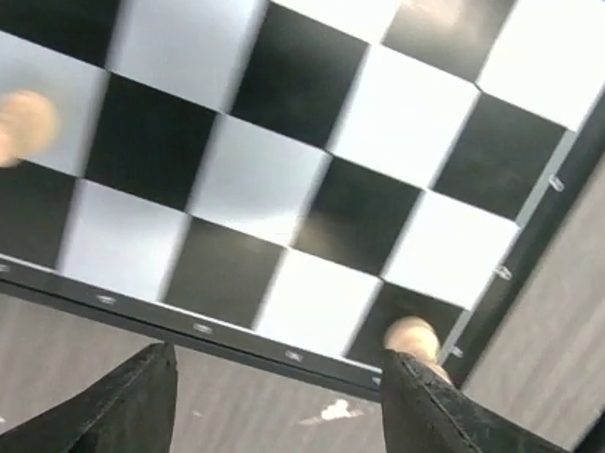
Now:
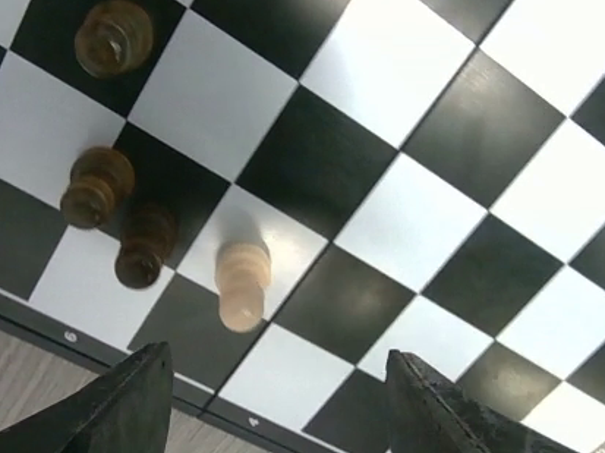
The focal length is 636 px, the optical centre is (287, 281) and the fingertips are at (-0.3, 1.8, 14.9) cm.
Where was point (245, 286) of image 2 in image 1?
[21, 130]
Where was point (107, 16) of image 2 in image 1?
out of view
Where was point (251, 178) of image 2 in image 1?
[4, 16]
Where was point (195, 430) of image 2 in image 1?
[46, 319]
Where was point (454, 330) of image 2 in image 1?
[280, 150]
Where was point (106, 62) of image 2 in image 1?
out of view
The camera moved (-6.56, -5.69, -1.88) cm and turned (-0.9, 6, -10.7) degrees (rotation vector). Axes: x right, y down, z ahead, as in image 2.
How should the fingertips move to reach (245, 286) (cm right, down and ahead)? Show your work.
Same point in image 1: (21, 130)
Lens distortion: small
With the camera's turn undone = (21, 130) rotated by (0.9, -6, 10.7) degrees = (-26, 56)
Parallax in x = -26 - 245 = -271 px
Pixels from centre = -26 - 287 = -313 px
Depth = (focal length * move right - pixels from centre * move ahead) / parallax = (636 * (-6.56) - (-313) * (-1.88)) / (-271) = (-4172.16 - 588.44) / (-271) = -4760.6 / (-271) = 17.6 cm
Right of the camera = (x - centre x) * depth / focal length = (245 - 287) * 17.6 / 636 = -1.2 cm
Down from the camera = (y - centre y) * depth / focal length = (286 - 281) * 17.6 / 636 = 0.1 cm
Offset = (right, down, depth) - fingertips = (-1.2, 0.1, 17.6) - (-0.3, 1.8, 14.9) = (-0.9, -1.7, 2.7) cm
If I closed now, would that point be between the fingertips? no
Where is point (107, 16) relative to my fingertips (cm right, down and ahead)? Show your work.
Same point in image 1: out of view, so can't triangulate
Estimated depth ≈ 13.3 cm
Right of the camera = (x - centre x) * depth / focal length = (107 - 287) * 13.3 / 636 = -3.8 cm
Down from the camera = (y - centre y) * depth / focal length = (16 - 281) * 13.3 / 636 = -5.5 cm
Offset = (right, down, depth) - fingertips = (-3.8, -5.5, 13.3) - (-0.3, 1.8, 14.9) = (-3.5, -7.3, -1.6) cm
If I closed now, would that point be between the fingertips? no
